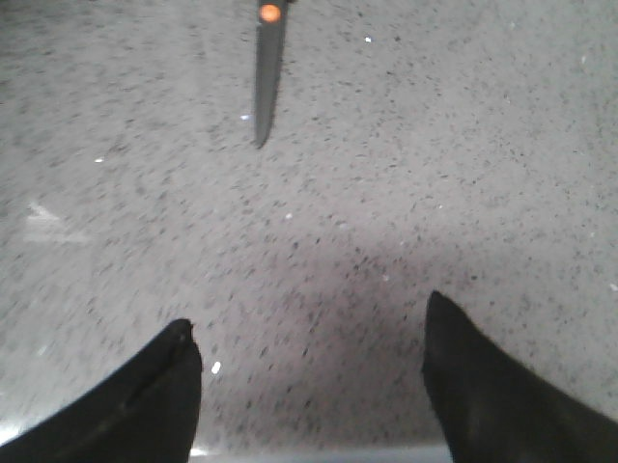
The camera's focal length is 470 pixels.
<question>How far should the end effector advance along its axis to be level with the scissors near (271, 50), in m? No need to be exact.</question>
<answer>Looks like 0.19 meters.</answer>
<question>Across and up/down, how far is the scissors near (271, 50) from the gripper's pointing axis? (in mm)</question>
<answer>Go 24 millimeters left and 66 millimeters up.</answer>
